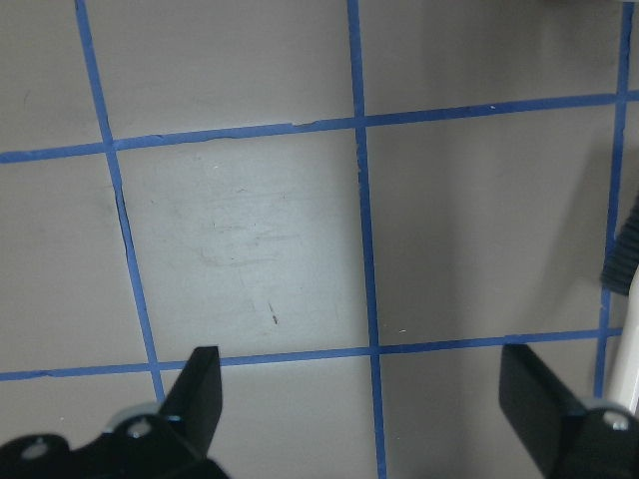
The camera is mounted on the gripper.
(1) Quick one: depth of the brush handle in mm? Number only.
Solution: 477
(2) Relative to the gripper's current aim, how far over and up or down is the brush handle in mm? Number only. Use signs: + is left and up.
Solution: [-287, -174]
